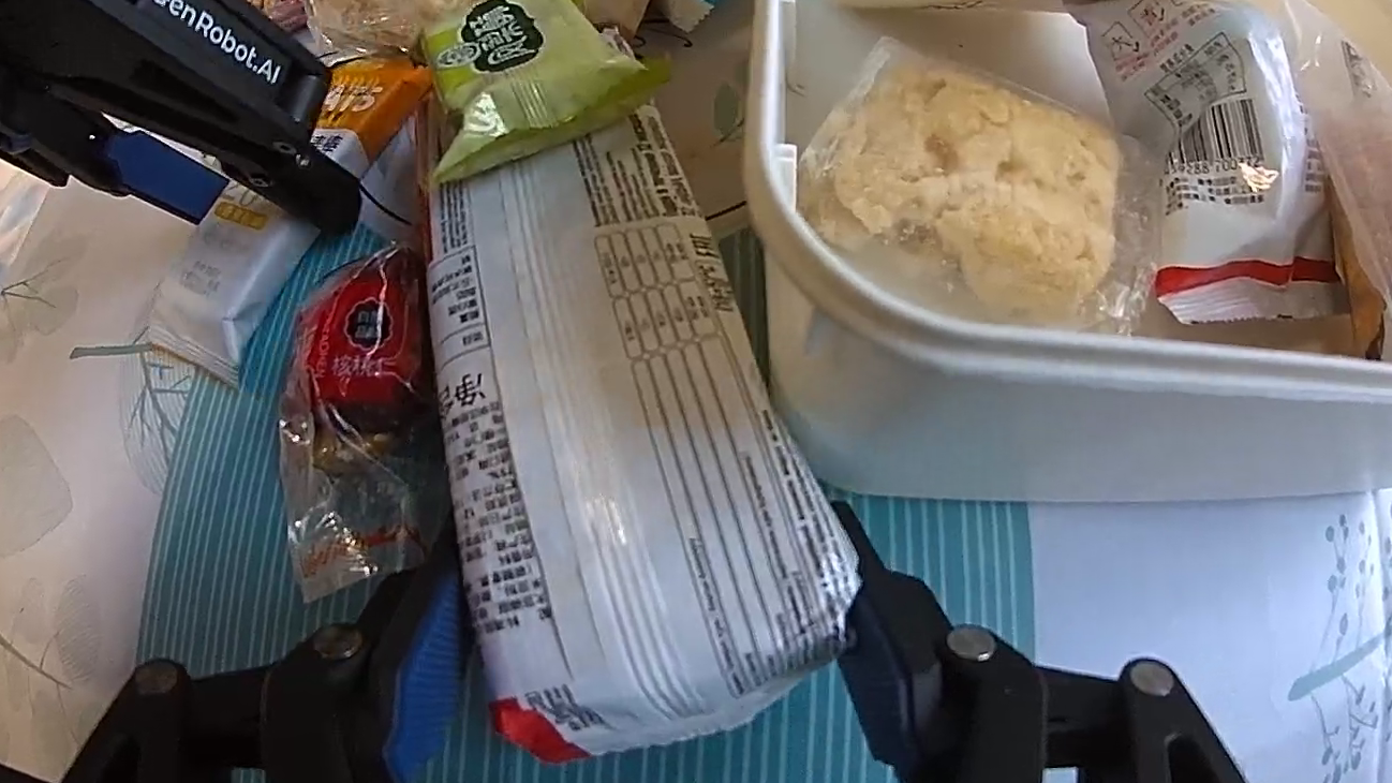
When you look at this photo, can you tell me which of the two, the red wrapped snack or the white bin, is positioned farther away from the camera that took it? red wrapped snack
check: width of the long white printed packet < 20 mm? no
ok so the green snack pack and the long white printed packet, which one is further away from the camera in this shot green snack pack
